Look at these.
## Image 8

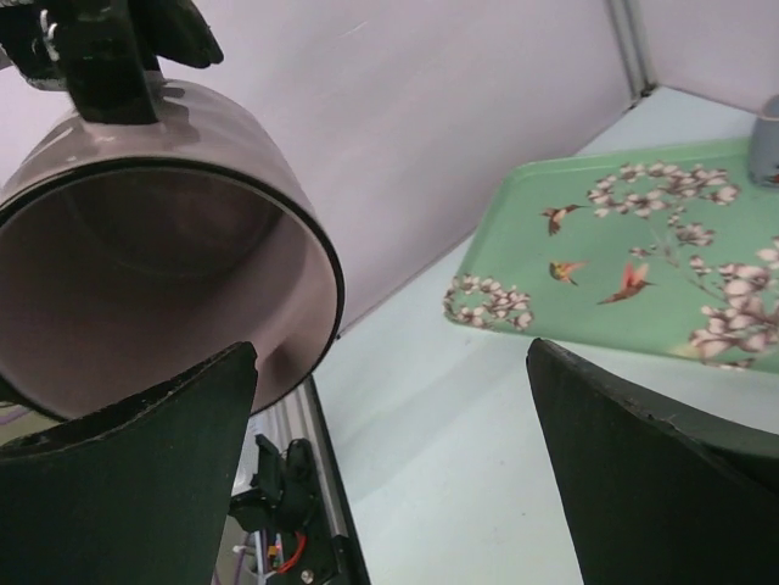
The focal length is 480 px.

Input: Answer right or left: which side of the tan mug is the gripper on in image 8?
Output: right
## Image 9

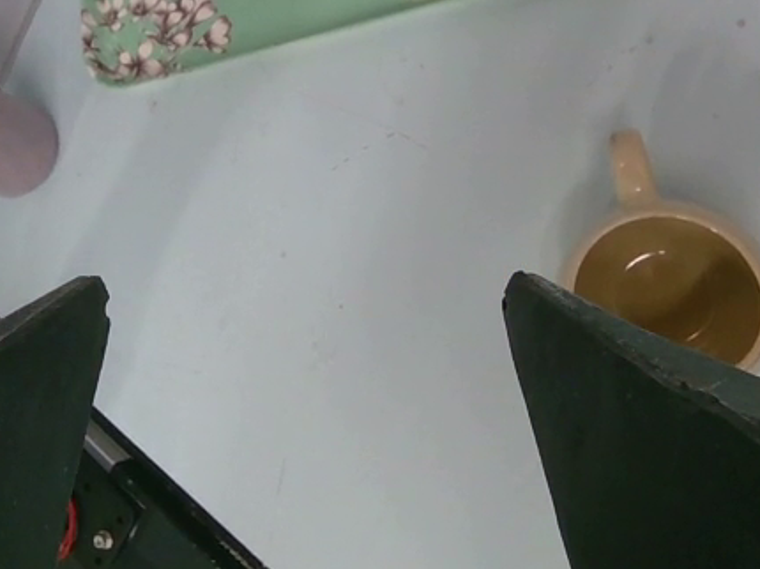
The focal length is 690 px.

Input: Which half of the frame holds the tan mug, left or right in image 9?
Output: right
